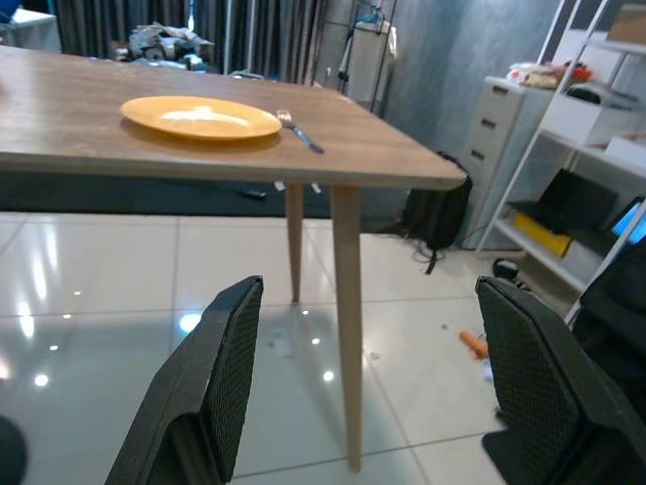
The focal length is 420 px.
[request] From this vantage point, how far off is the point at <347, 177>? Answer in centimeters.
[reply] That's 53.9 centimeters.
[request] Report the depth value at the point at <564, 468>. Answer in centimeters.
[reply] About 7.2 centimeters from the camera.
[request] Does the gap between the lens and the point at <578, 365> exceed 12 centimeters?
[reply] nope
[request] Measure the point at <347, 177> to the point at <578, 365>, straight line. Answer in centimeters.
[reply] Around 47.8 centimeters.
